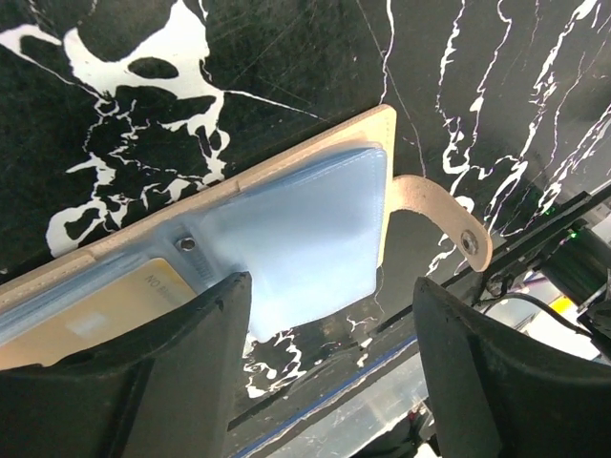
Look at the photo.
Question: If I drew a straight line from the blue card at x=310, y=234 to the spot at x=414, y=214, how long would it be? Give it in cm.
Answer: ~7.8 centimetres

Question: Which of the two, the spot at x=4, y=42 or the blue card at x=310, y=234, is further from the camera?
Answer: the blue card at x=310, y=234

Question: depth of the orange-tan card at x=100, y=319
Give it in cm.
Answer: That's 12.6 centimetres.

